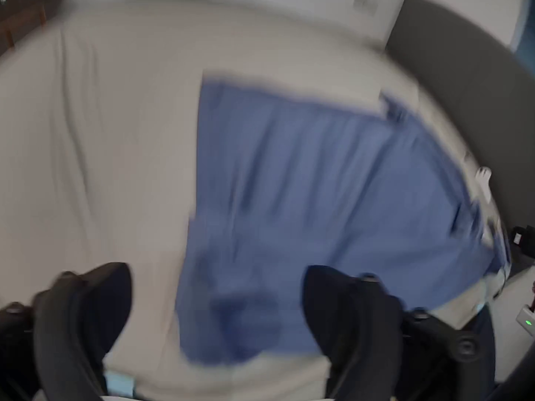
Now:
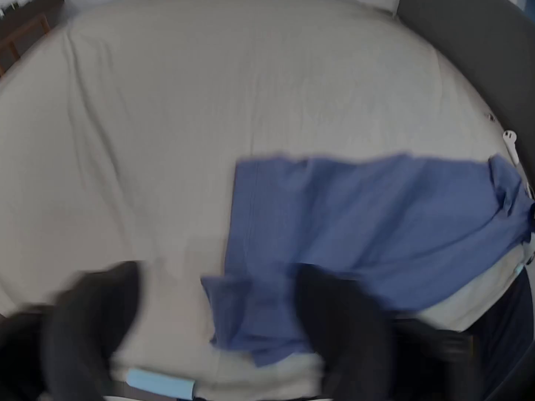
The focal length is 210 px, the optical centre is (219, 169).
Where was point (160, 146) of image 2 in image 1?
[129, 164]
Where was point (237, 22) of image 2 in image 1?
[223, 45]
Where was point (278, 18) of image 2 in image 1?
[264, 45]
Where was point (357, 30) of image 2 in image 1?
[340, 63]
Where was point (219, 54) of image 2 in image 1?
[199, 77]
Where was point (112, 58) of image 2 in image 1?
[98, 67]
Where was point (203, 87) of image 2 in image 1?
[177, 110]
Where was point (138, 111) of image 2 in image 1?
[114, 126]
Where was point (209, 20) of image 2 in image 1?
[197, 39]
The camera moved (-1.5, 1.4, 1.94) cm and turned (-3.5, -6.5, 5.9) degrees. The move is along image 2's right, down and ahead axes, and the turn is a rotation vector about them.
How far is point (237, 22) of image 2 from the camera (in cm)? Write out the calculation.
Match in image 1: (223, 45)
Lens distortion: too large to triangulate
Depth ~ 43.2 cm
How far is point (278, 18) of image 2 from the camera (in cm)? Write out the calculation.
Match in image 1: (264, 45)
Lens distortion: too large to triangulate
Depth ~ 45.4 cm
